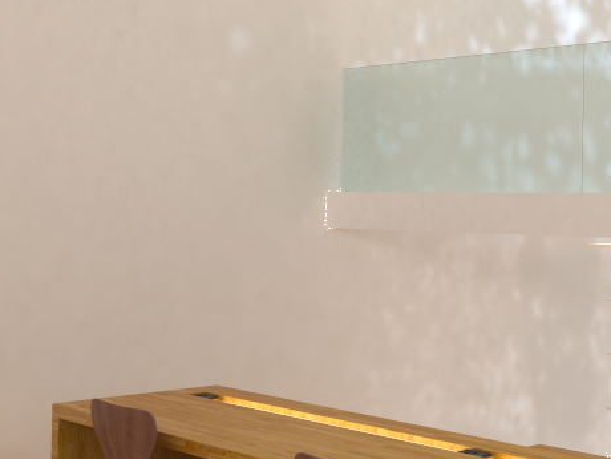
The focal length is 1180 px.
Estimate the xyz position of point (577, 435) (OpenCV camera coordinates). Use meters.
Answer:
(2.11, 1.60, 9.05)

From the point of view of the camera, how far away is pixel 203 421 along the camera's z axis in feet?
13.7

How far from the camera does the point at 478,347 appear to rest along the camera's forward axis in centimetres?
826

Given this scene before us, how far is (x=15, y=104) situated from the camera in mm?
5921

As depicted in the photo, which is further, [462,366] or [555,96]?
[462,366]

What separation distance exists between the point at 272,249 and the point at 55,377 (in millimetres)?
1541

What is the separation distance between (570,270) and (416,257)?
5.66 ft

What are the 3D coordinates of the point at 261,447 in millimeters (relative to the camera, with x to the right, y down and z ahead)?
(-137, 681, 3719)

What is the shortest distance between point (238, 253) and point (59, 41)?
5.22 ft

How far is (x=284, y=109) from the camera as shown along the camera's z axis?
7.04m

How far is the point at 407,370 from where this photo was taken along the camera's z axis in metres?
7.79

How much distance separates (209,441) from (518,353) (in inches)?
201

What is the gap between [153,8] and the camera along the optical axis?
6.43 m

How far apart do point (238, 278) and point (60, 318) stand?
3.75 ft

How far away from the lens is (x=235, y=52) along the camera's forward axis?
6796 millimetres

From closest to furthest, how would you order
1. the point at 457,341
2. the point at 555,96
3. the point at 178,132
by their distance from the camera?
the point at 555,96
the point at 178,132
the point at 457,341

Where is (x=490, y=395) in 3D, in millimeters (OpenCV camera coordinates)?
(1323, 1184, 8352)

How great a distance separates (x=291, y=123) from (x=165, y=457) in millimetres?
2799

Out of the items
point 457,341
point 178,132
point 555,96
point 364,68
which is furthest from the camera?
point 457,341

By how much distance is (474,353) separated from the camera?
823 cm

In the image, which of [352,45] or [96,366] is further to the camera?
[352,45]

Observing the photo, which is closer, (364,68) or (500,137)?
(500,137)

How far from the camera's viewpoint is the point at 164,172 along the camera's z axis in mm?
6498
